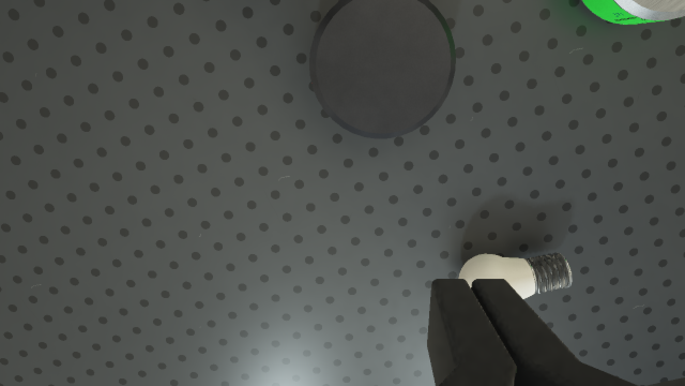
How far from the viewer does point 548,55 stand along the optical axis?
26.5cm

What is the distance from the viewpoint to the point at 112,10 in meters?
0.252

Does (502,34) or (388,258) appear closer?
(502,34)

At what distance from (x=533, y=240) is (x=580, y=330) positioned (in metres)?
0.095

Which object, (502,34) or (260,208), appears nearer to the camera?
(502,34)

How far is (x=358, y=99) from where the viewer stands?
0.237 m

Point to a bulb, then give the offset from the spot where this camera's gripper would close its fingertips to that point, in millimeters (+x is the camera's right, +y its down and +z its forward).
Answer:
(521, 272), offset (93, 25, 181)

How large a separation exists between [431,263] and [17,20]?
0.320 metres

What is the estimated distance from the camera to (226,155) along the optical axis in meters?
0.282

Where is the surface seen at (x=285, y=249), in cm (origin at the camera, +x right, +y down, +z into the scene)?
(-4.2, 4.2, 30.5)

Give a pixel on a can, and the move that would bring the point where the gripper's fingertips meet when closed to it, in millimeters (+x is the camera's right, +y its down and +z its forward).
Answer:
(382, 66), offset (-7, -101, 134)

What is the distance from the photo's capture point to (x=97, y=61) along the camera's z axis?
26.2 cm

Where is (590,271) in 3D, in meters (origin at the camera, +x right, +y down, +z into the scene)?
(0.191, 0.060, 0.314)

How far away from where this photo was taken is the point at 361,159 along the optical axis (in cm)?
28.4

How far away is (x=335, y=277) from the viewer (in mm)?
313

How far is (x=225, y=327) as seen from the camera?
325 mm

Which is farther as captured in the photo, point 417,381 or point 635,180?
point 417,381

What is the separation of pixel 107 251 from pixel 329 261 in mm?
165

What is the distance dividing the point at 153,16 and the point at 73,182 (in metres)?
0.129
